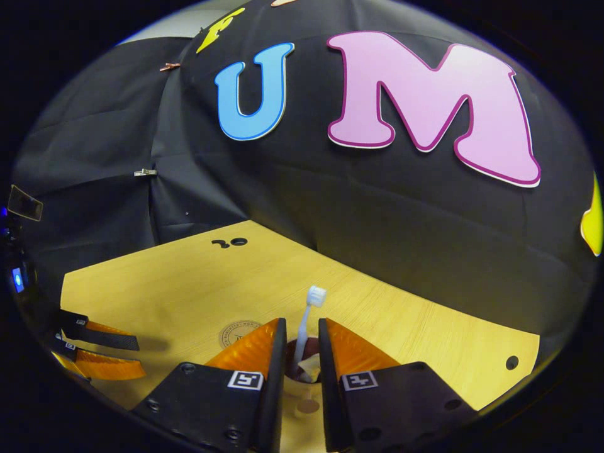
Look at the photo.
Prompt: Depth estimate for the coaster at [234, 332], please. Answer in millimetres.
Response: It's roughly 277mm from the lens.

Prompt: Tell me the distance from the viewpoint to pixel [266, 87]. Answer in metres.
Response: Somewhere near 0.355m.

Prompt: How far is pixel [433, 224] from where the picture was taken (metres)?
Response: Pixel [433, 224] sits about 0.275m away.

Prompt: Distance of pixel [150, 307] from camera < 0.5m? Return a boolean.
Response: True

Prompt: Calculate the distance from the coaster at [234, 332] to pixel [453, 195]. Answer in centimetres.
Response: They're about 41.7cm apart.

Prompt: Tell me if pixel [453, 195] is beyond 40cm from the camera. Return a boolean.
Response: False

